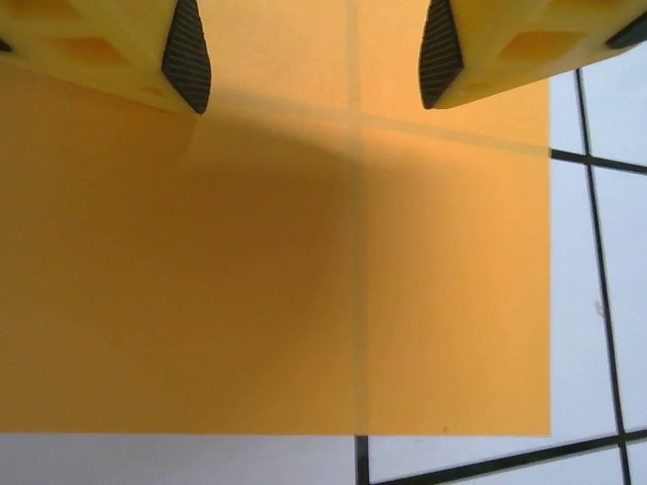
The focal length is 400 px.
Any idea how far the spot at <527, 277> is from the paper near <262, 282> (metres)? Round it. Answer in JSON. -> {"answer_m": 0.09}
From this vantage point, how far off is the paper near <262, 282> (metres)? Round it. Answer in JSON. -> {"answer_m": 0.10}
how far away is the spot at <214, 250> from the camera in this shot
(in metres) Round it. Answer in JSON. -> {"answer_m": 0.09}
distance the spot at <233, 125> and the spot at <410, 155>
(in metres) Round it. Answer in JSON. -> {"answer_m": 0.05}
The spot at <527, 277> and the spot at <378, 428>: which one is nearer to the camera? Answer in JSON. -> {"answer": "spot at <378, 428>"}
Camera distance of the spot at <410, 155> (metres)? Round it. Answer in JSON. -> {"answer_m": 0.12}
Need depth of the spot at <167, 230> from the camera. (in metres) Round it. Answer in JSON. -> {"answer_m": 0.09}
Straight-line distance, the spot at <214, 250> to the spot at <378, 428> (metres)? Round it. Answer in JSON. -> {"answer_m": 0.06}
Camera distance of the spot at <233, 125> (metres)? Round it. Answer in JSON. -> {"answer_m": 0.10}
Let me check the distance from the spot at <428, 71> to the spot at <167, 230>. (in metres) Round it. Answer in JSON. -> {"answer_m": 0.07}
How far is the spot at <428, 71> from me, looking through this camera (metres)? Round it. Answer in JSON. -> {"answer_m": 0.10}
